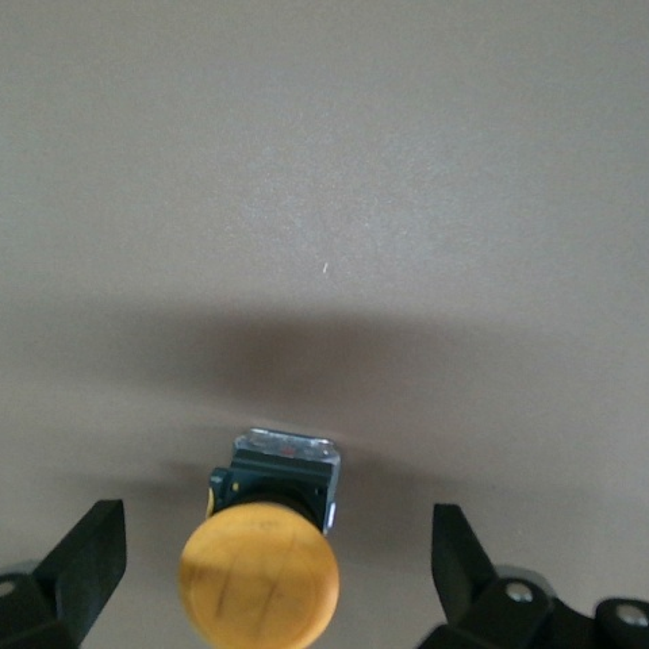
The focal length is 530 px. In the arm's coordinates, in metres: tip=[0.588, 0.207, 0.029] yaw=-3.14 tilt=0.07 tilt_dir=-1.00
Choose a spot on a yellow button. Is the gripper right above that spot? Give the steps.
Yellow button: pixel (260, 578)
Going straight down, the gripper lands at: (284, 517)
Error right in the picture ≈ -0.002 m
Error up in the picture ≈ 0.004 m
Picture right, in the arm's axes = (cos(yaw), sin(yaw)) = (cos(-3.14), sin(-3.14)) = (-1.000, -0.002)
Picture up, in the arm's axes = (-sin(yaw), cos(yaw)) = (0.002, -1.000)
Move = error right × picture right + error up × picture up = -0.002 × (-1.000, -0.002) + 0.004 × (0.002, -1.000) = (0.002, -0.004) m
Goal = tip + move = (0.588, 0.207) + (0.002, -0.004) = (0.590, 0.203) m
Distance to move = √(0.002² + (-0.004)²) = 0.004 m
Lined up (within 0.02 m)? 0.004 < 0.02, so yes
